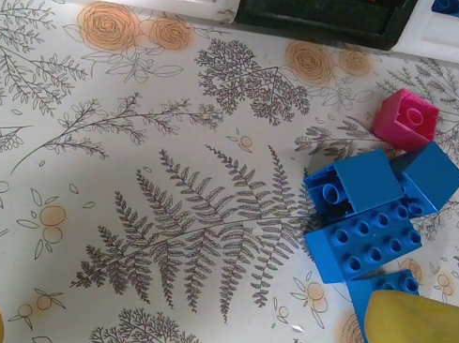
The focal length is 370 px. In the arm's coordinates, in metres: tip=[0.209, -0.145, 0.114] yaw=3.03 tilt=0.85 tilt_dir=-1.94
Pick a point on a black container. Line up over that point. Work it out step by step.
Black container: at (298, 10)
Where the gripper would land: (127, 315)
Offset right in the picture ≈ 0.095 m
Offset up in the picture ≈ 0.177 m
Picture right, in the arm's axes = (cos(yaw), sin(yaw)) = (cos(3.03), sin(3.03)) = (-0.994, 0.111)
Picture up, in the arm's axes = (-sin(yaw), cos(yaw)) = (-0.111, -0.994)
Move = offset right · picture right + offset up · picture up = 0.095 · (-0.994, 0.111) + 0.177 · (-0.111, -0.994) = (-0.114, -0.165) m
Goal = tip + move = (0.209, -0.145) + (-0.114, -0.165) = (0.095, -0.310) m
Length of the move = √((-0.114)² + (-0.165)²) = 0.201 m
Lined up before moving (within 0.02 m)? 0.201 ≥ 0.02, so no
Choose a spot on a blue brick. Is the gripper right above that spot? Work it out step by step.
Blue brick: at (353, 246)
Where the gripper would land: (127, 315)
Offset right in the picture ≈ 0.125 m
Offset up in the picture ≈ 0.034 m
Picture right, in the arm's axes = (cos(yaw), sin(yaw)) = (cos(3.03), sin(3.03)) = (-0.994, 0.111)
Picture up, in the arm's axes = (-sin(yaw), cos(yaw)) = (-0.111, -0.994)
Move = offset right · picture right + offset up · picture up = 0.125 · (-0.994, 0.111) + 0.034 · (-0.111, -0.994) = (-0.128, -0.020) m
Goal = tip + move = (0.209, -0.145) + (-0.128, -0.020) = (0.081, -0.165) m
Length of the move = √((-0.128)² + (-0.020)²) = 0.130 m
Lined up (within 0.02 m)? 0.130 ≥ 0.02, so no
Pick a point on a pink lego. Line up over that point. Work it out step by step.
Pink lego: at (405, 122)
Where the gripper would land: (127, 315)
Offset right in the picture ≈ 0.183 m
Offset up in the picture ≈ 0.121 m
Picture right, in the arm's axes = (cos(yaw), sin(yaw)) = (cos(3.03), sin(3.03)) = (-0.994, 0.111)
Picture up, in the arm's axes = (-sin(yaw), cos(yaw)) = (-0.111, -0.994)
Move = offset right · picture right + offset up · picture up = 0.183 · (-0.994, 0.111) + 0.121 · (-0.111, -0.994) = (-0.195, -0.100) m
Goal = tip + move = (0.209, -0.145) + (-0.195, -0.100) = (0.014, -0.245) m
Length of the move = √((-0.195)² + (-0.100)²) = 0.219 m
Lined up before moving (within 0.02 m)? 0.219 ≥ 0.02, so no
